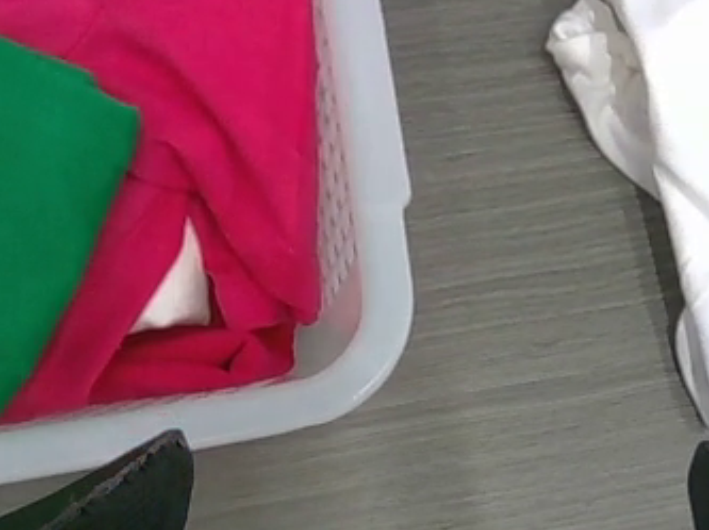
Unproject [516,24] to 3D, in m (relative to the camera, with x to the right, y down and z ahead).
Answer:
(0.075, -0.110, 0.390)

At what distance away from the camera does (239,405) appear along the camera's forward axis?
0.23m

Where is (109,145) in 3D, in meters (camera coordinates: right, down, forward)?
(-0.072, -0.035, 0.264)

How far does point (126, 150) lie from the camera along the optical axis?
268mm

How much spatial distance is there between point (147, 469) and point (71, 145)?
15.4cm

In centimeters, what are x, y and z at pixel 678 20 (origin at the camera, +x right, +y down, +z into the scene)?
(13.2, -10.0, 33.8)

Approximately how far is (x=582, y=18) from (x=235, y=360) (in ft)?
0.70

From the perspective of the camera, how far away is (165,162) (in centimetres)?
28.4

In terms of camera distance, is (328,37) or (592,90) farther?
(592,90)

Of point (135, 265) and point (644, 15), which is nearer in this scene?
point (135, 265)

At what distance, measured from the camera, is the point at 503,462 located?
327 mm

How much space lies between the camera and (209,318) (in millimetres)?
309

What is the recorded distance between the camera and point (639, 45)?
33.5 centimetres

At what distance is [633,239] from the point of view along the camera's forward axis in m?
0.35

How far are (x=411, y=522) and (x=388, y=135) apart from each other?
154 mm

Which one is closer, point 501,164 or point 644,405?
point 644,405

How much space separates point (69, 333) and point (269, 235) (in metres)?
0.07

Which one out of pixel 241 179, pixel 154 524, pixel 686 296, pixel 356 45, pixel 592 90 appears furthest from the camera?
pixel 592 90

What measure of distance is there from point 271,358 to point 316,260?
0.126 ft

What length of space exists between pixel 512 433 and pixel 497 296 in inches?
2.28

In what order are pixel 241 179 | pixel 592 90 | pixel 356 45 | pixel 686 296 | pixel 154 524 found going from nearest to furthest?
pixel 154 524 < pixel 356 45 < pixel 241 179 < pixel 686 296 < pixel 592 90

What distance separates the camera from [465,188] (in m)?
0.37

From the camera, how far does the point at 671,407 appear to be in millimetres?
331
